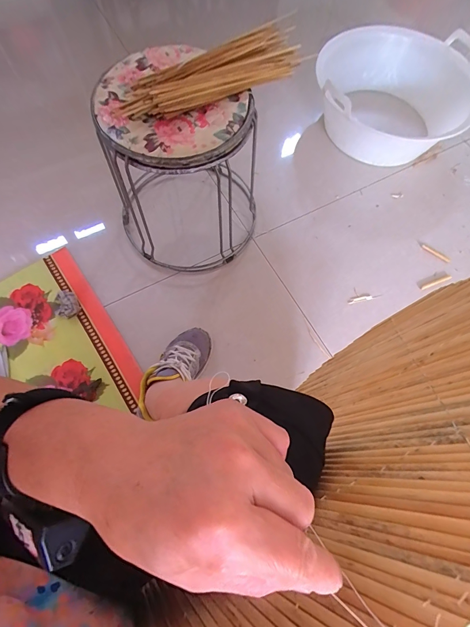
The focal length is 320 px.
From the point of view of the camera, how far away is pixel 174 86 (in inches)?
20.18

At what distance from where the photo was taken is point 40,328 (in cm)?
75.0

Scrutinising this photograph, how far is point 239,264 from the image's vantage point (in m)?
0.857

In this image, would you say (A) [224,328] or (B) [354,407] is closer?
(B) [354,407]

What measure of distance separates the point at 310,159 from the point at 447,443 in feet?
3.296

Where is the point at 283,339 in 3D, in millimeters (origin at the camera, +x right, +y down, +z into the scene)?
(117, 62, 782)

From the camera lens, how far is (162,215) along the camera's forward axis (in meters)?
0.999

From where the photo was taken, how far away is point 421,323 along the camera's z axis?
0.442m

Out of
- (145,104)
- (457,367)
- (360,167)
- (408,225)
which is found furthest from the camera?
(360,167)

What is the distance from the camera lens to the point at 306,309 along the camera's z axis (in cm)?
80.8

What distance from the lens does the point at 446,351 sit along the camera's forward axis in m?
0.332

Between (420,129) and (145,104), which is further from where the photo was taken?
(420,129)

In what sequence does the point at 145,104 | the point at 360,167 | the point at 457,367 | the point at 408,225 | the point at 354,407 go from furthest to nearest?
the point at 360,167 > the point at 408,225 > the point at 145,104 > the point at 354,407 > the point at 457,367

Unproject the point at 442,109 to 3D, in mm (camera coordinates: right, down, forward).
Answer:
(649, -638, 1007)

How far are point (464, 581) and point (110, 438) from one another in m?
0.185

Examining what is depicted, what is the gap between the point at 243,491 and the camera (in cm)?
12.9

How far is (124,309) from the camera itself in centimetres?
79.6

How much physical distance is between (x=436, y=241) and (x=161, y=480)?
1.002 m

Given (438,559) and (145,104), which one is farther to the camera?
(145,104)

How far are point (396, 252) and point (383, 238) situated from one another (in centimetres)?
5.2

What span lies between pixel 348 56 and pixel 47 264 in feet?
3.472

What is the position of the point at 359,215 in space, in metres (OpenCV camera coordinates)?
(0.358, -0.280, 0.921)

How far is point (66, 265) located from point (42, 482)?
759 millimetres
